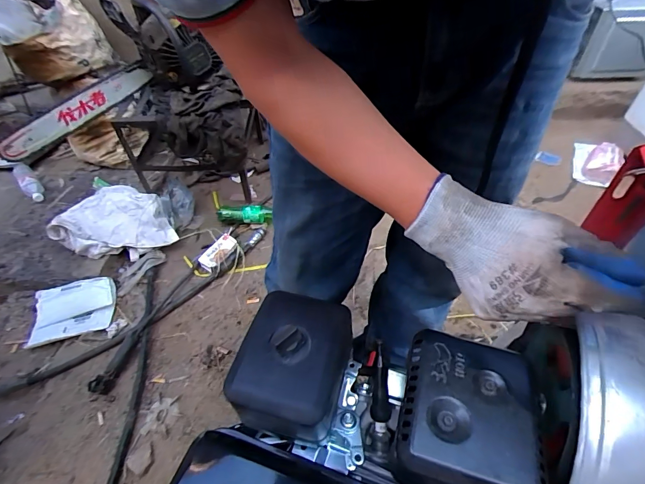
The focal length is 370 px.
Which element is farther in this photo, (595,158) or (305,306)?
(595,158)

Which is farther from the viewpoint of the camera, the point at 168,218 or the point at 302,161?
the point at 168,218

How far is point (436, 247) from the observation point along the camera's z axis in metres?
0.307

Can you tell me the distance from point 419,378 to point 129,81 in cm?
119.4

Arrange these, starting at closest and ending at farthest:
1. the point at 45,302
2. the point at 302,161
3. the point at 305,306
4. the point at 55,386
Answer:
the point at 305,306
the point at 302,161
the point at 55,386
the point at 45,302

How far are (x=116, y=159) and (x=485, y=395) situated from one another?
4.954 ft

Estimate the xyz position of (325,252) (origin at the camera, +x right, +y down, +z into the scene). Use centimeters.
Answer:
(0.4, 1.5, 54.4)

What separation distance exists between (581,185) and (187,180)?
1443 millimetres

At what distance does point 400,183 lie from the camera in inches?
11.92

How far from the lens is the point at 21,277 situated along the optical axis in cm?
119.7

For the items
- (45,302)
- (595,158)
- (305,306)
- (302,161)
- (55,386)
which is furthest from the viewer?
(595,158)

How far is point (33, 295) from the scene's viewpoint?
1167mm

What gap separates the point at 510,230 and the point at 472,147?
0.221 m

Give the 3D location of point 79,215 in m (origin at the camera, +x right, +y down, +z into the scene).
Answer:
(-0.746, -0.081, 1.117)

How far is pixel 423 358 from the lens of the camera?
34.2cm

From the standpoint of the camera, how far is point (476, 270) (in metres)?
0.279

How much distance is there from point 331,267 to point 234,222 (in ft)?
2.650

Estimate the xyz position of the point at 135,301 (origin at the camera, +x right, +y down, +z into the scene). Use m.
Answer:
(-0.570, 0.181, 1.113)

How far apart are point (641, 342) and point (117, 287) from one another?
4.011ft

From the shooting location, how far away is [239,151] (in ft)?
3.595

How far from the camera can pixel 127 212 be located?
1158 millimetres

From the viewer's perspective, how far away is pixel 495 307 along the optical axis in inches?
10.77

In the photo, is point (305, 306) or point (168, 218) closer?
point (305, 306)
